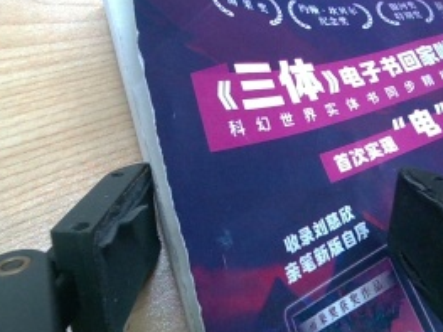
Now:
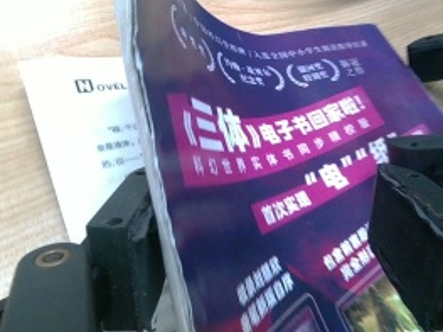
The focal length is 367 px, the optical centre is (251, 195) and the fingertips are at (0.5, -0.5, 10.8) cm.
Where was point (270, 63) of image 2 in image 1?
[357, 0]
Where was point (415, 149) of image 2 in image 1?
out of view
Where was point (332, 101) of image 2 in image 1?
[426, 44]
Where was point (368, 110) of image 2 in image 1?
out of view
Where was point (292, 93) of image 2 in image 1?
[381, 31]
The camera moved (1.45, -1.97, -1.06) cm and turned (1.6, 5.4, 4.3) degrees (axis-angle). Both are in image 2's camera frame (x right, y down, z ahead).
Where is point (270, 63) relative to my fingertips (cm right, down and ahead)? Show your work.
Same point in image 1: (357, 0)
Lens distortion: small
Corrected for the turn = (357, 0) rotated by (-1.6, -5.4, -4.3) degrees = (305, 11)
Shift in y = 11 - 63 = -52 px
Pixels from centre = 11 - 195 = -184 px
Depth = (focal length * move down - pixels from centre * move ahead) / shift = (367 * (-1.97) - (-184) * (-1.06)) / (-52) = (-722.99 - 195.04) / (-52) = -918.03 / (-52) = 17.7 cm
Right of the camera = (x - centre x) * depth / focal length = (270 - 251) * 17.7 / 367 = 0.9 cm
Down from the camera = (y - centre y) * depth / focal length = (63 - 195) * 17.7 / 367 = -6.4 cm
From the fingertips = (right, down, depth) - fingertips = (0.9, -6.4, 17.7) - (0.5, -0.5, 10.8) = (0.4, -5.9, 6.9) cm
Between the fingers? no
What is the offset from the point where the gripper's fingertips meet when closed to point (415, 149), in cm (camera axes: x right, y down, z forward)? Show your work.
Same point in image 1: out of view, so can't triangulate
Depth by eye ≈ 13.6 cm
Right of the camera = (x - centre x) * depth / focal length = (415 - 251) * 13.6 / 367 = 6.1 cm
Down from the camera = (y - centre y) * depth / focal length = (149 - 195) * 13.6 / 367 = -1.7 cm
From the fingertips = (right, down, depth) - fingertips = (6.1, -1.7, 13.6) - (0.5, -0.5, 10.8) = (5.6, -1.2, 2.8) cm
Between the fingers? no
